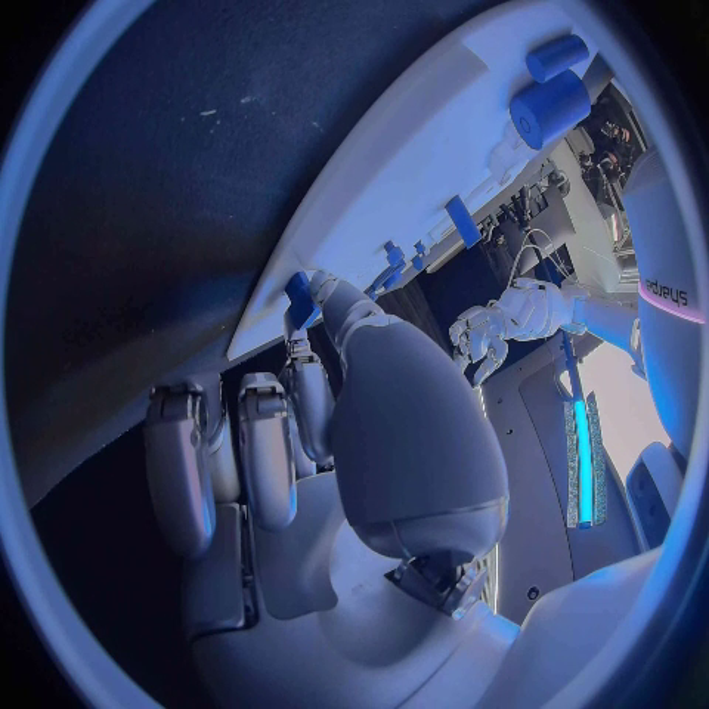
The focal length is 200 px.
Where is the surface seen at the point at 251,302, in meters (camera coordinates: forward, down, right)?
(0.116, -0.026, -0.062)

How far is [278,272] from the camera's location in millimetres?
106

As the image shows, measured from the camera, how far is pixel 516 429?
5.117ft

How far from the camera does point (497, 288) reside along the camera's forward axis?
2048 mm

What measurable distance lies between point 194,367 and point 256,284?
80 millimetres

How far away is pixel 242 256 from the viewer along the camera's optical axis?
83mm

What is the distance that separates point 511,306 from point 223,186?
44.6cm

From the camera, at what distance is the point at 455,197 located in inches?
5.38

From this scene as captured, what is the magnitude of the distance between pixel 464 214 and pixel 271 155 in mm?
153

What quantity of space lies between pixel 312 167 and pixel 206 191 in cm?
4.2

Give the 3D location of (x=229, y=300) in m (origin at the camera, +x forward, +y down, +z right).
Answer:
(0.102, -0.025, -0.069)

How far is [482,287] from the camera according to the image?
2165 mm

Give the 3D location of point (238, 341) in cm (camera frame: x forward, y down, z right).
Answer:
(14.9, -0.8, -9.1)

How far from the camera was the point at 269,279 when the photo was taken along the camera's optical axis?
10.6cm

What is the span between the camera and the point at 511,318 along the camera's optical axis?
30.6 centimetres

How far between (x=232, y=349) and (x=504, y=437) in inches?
91.65

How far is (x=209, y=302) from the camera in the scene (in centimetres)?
8.9

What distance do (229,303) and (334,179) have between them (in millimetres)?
81
